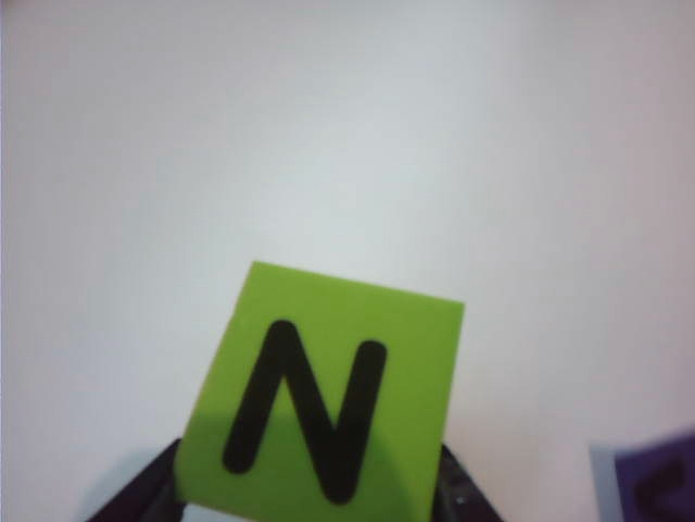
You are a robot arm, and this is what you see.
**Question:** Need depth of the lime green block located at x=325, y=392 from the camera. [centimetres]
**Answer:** about 9.2 centimetres

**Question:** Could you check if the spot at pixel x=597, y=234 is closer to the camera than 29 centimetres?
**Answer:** yes

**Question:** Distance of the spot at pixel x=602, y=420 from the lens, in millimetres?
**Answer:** about 168 millimetres

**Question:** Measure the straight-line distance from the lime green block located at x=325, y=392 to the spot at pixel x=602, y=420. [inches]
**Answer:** about 4.7 inches

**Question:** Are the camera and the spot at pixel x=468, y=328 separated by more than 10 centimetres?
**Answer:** yes

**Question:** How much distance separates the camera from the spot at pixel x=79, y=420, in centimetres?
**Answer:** about 17.1 centimetres

